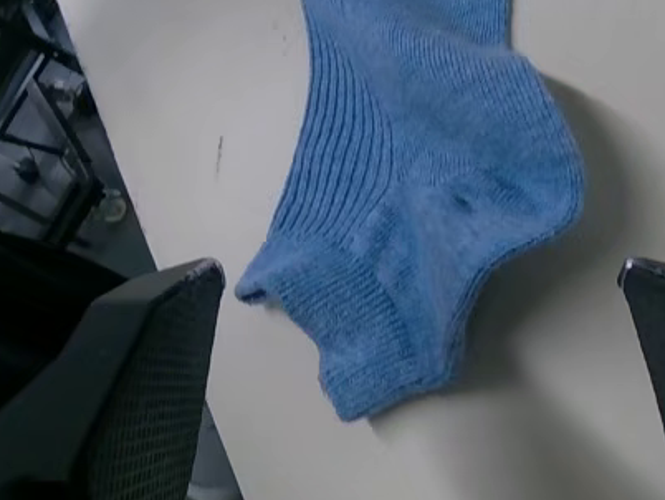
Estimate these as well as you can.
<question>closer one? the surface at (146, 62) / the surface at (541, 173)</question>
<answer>the surface at (541, 173)</answer>
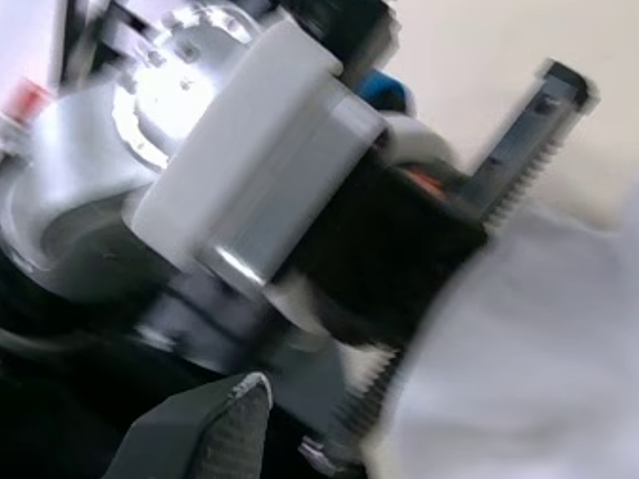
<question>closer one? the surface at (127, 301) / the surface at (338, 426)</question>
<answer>the surface at (338, 426)</answer>
